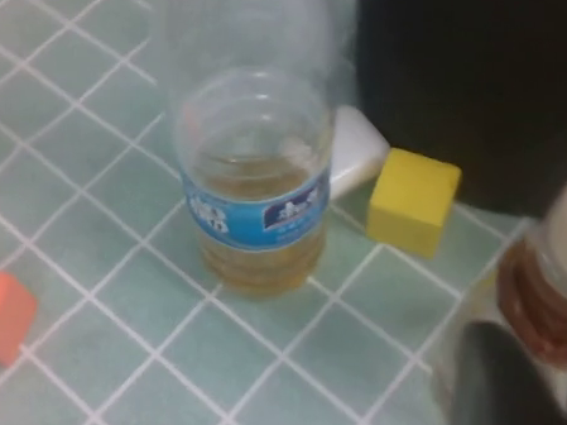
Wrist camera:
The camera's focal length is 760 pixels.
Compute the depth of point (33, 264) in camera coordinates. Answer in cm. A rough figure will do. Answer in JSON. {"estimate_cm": 41}
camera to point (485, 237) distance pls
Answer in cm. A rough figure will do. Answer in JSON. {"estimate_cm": 41}
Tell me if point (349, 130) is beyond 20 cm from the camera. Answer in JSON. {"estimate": true}
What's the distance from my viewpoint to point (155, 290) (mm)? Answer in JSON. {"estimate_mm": 400}
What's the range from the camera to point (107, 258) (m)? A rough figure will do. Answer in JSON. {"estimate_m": 0.41}
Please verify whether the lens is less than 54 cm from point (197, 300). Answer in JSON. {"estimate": true}
